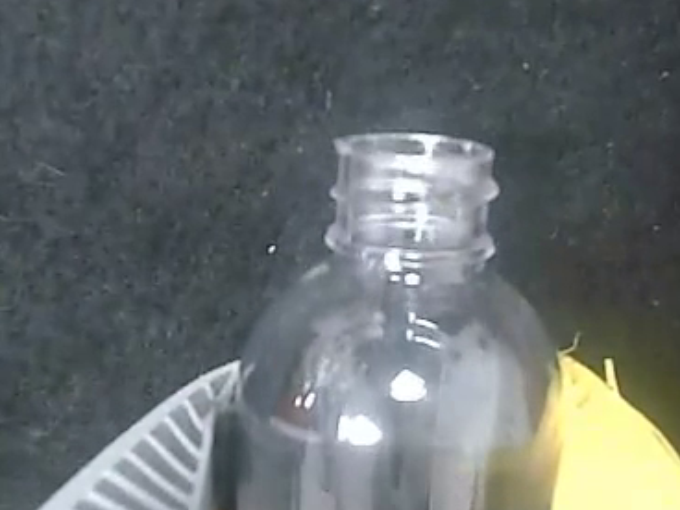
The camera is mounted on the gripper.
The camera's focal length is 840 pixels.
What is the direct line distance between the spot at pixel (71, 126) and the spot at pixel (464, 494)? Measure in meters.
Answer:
Approx. 0.078 m.
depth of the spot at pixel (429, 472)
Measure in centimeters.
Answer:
Approx. 9.2 cm.
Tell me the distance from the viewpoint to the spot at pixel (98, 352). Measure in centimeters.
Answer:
Approx. 13.3 cm.
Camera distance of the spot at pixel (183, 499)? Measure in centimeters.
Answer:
Approx. 9.7 cm.
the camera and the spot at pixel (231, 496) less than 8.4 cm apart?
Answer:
No.
